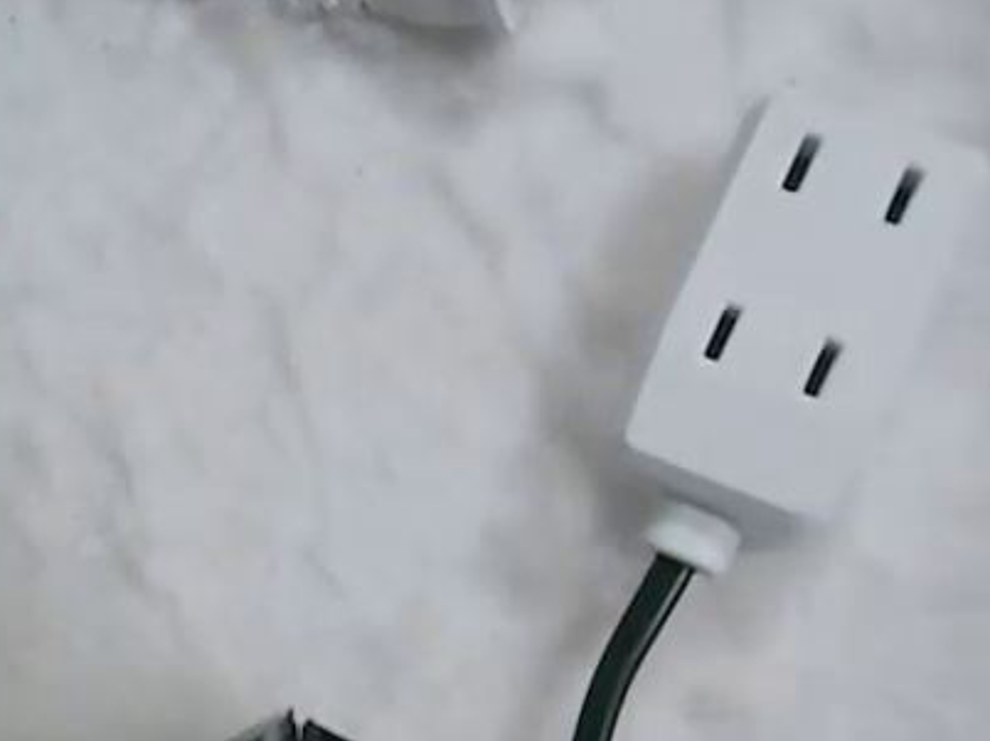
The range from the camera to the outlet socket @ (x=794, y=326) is 121 millimetres.
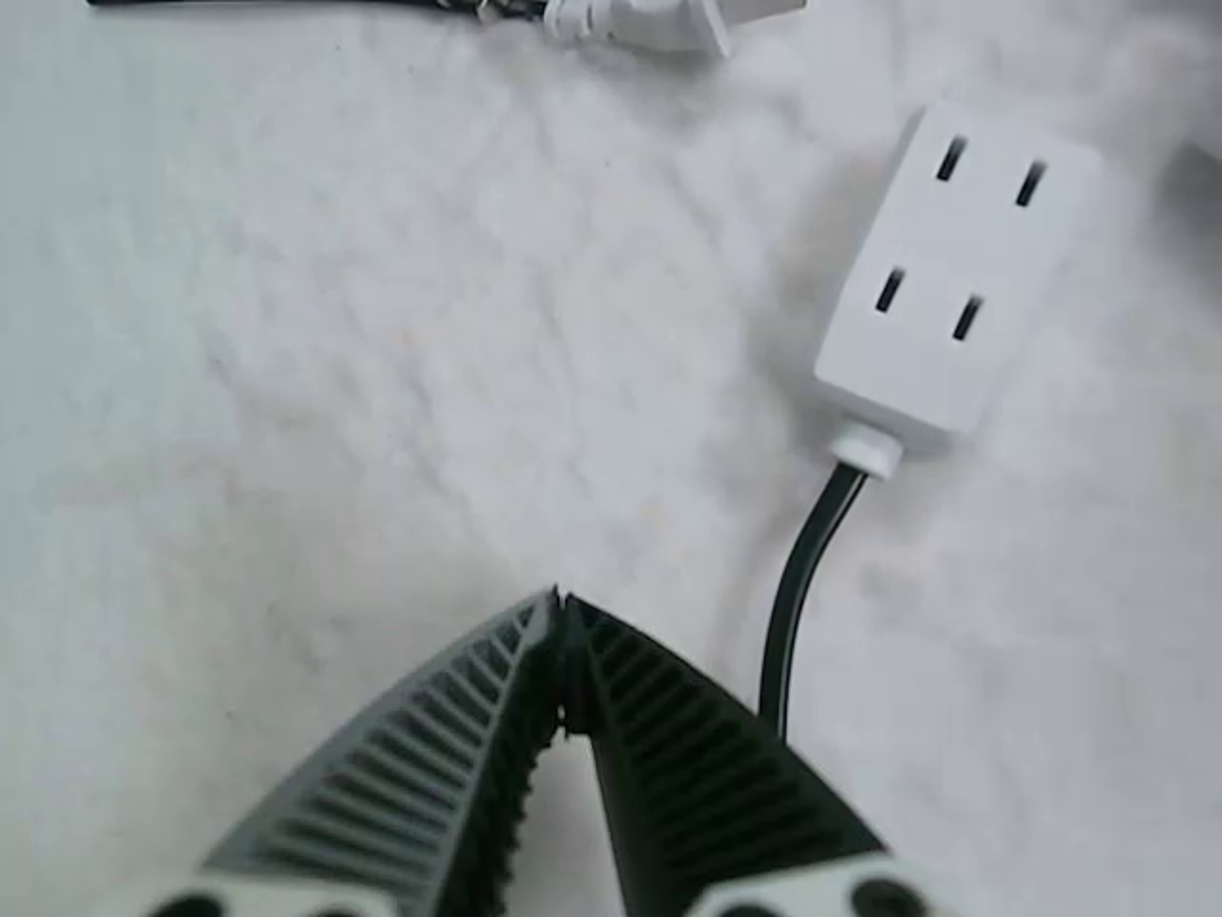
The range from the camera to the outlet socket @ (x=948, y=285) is 120 millimetres.
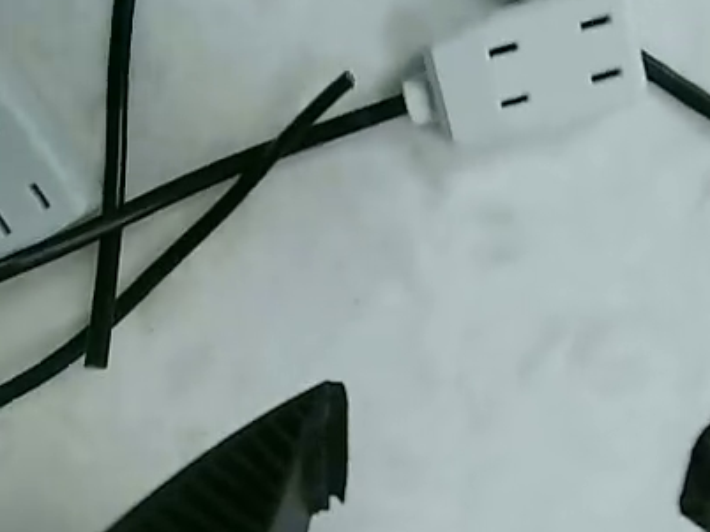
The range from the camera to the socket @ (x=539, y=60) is 185 millimetres.
